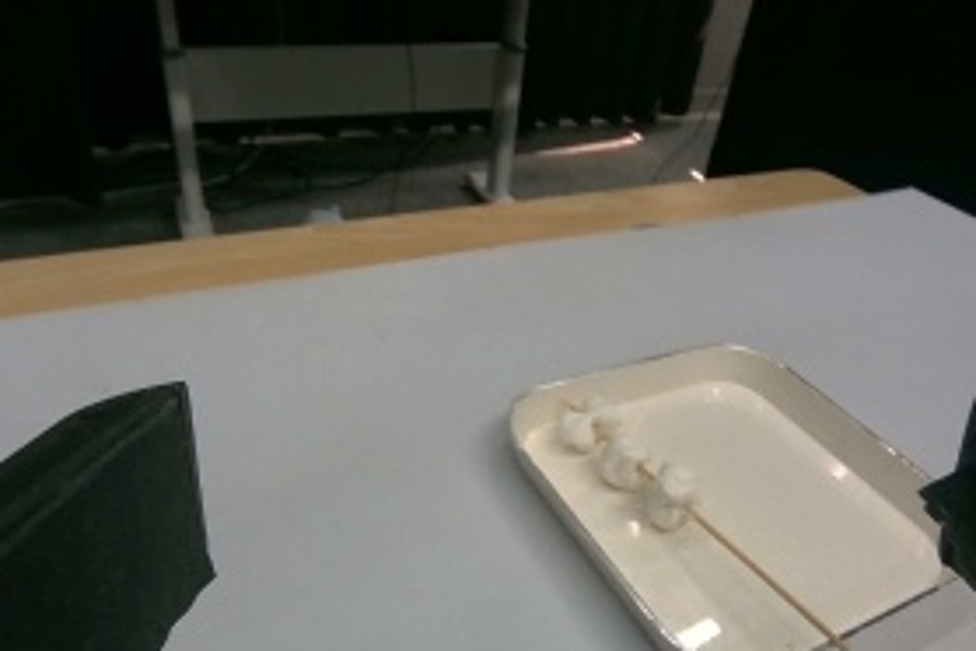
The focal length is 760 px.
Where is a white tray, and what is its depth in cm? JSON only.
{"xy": [813, 498], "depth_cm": 31.8}
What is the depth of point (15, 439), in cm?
30.1
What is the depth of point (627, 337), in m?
0.407
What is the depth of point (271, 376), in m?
0.349
